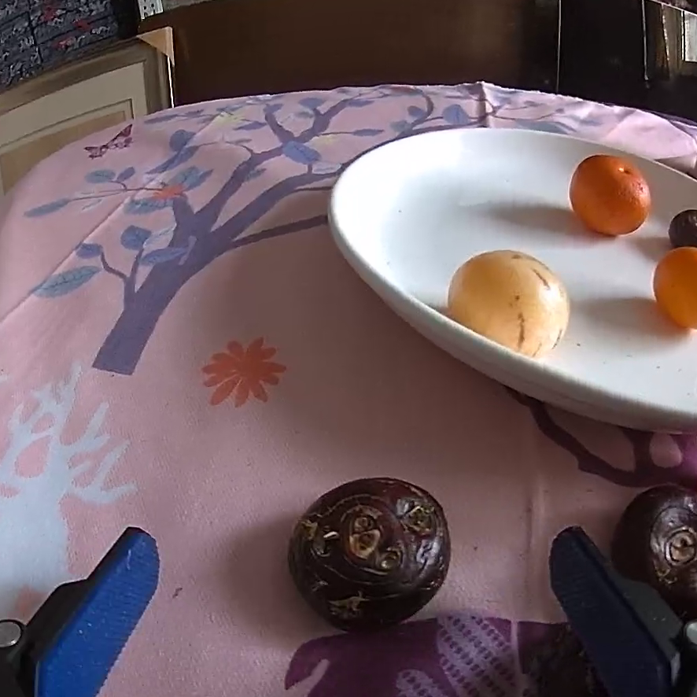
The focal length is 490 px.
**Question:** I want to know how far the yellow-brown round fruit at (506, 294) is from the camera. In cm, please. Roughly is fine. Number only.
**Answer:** 15

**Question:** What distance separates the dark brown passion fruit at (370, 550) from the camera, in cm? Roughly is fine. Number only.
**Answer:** 11

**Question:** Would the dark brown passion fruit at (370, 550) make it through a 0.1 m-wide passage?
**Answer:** yes

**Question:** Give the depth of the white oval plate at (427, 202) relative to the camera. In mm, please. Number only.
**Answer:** 247

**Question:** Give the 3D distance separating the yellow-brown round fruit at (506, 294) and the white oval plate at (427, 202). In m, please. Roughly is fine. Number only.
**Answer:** 0.13

